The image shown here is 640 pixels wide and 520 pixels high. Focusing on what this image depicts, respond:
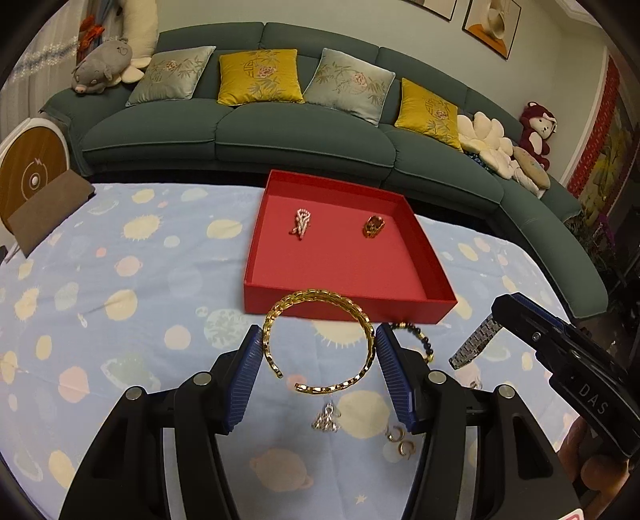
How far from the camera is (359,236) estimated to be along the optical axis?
0.38 metres

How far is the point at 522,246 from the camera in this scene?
0.89m

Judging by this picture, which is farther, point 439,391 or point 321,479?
point 321,479

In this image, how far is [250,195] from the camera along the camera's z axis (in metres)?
0.39

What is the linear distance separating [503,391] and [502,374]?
29.0cm

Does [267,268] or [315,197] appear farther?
[315,197]

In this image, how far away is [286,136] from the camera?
797 mm

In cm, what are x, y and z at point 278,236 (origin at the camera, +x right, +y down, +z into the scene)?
(-6.0, -4.6, 34.1)

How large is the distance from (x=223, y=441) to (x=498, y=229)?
1425 mm

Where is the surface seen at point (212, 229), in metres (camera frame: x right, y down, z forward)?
(-0.153, -0.056, 0.323)

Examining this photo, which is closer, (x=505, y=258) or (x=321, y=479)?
(x=321, y=479)

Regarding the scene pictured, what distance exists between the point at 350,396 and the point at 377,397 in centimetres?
2.9

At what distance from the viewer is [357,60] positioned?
3.183 feet

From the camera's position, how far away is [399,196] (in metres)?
0.42

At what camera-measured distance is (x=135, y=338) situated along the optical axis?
19.3cm

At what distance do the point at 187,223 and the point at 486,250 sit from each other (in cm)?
58.4

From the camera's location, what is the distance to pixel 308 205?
16.10 inches
